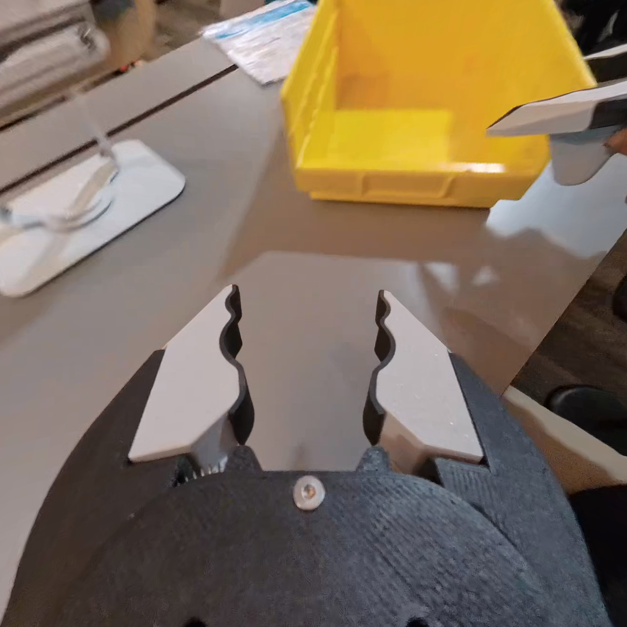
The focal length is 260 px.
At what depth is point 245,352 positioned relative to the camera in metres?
0.223

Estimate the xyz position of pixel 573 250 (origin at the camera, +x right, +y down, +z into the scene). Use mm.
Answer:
(233, -56, 236)

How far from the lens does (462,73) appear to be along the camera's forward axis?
367mm

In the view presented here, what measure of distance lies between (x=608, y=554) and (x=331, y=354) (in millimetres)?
217

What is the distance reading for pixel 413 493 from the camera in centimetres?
5.0

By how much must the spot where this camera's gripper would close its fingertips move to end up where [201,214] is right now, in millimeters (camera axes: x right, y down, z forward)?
(-128, -100, 150)

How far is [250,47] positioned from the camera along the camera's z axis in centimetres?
47.8

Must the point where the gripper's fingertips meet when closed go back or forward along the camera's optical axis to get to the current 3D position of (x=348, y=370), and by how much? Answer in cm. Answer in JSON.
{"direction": "forward", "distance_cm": 5.5}

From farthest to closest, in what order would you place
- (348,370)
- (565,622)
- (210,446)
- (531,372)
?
1. (531,372)
2. (348,370)
3. (210,446)
4. (565,622)

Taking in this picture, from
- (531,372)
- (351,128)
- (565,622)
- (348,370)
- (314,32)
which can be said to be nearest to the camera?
(565,622)

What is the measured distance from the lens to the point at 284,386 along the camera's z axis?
0.679 ft

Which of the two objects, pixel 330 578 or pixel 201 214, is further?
pixel 201 214

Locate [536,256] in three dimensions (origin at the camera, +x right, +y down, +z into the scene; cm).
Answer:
(20.1, -5.2, 23.7)

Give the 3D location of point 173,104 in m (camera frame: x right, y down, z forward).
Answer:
(-0.223, -0.333, 0.419)

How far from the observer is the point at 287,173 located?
1.049 ft

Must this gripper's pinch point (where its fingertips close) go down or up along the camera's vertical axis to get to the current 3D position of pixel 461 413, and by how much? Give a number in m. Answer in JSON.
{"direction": "down", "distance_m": 0.041}

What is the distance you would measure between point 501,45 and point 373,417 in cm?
46.2

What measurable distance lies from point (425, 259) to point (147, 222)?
12.13 inches

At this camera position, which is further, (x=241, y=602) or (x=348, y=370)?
(x=348, y=370)

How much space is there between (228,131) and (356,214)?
0.242 meters

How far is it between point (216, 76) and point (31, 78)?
365 mm

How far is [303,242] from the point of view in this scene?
270mm

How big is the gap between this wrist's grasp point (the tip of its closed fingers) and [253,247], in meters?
0.146

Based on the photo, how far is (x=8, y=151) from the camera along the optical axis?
1.324 ft

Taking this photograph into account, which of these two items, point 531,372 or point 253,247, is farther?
point 531,372

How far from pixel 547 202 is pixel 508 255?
3.28 inches

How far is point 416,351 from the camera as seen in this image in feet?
0.295
